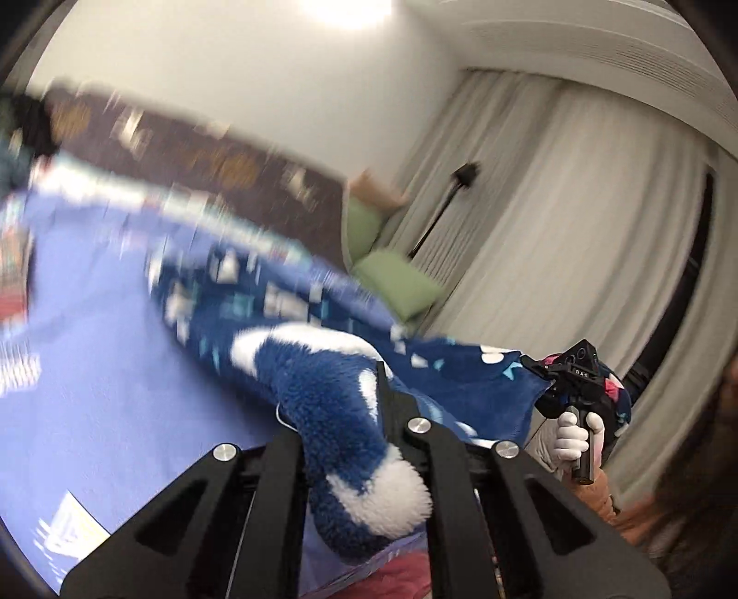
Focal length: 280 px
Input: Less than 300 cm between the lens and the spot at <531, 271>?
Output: Yes
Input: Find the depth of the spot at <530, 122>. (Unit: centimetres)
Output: 127.2 cm
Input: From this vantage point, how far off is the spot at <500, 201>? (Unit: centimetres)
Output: 142.0 cm
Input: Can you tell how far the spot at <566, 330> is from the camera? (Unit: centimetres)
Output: 111.7 cm
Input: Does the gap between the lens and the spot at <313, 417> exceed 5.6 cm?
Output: Yes
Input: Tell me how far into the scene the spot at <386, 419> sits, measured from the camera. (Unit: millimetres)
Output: 80 mm
